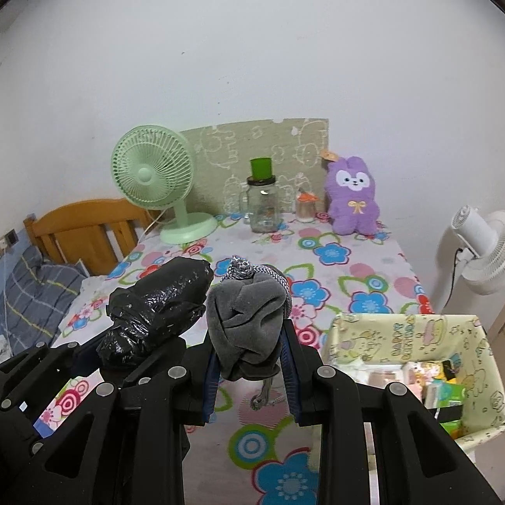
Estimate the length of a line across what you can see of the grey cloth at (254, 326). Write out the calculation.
Actual span ≈ 2.9 cm
Opposite edges: (208, 327), (281, 326)
Span in the image = √((281 - 208)² + (327 - 326)²) = 73 px
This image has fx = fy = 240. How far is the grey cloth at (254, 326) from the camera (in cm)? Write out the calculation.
Depth = focal length × actual span / span in the image = 240 × 2.9 / 73 = 9.5 cm
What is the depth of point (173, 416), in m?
0.06
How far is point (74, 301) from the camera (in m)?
0.74
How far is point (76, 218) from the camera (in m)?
0.81
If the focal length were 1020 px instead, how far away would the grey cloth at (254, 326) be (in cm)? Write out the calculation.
Depth = focal length × actual span / span in the image = 1020 × 2.9 / 73 = 40.5 cm
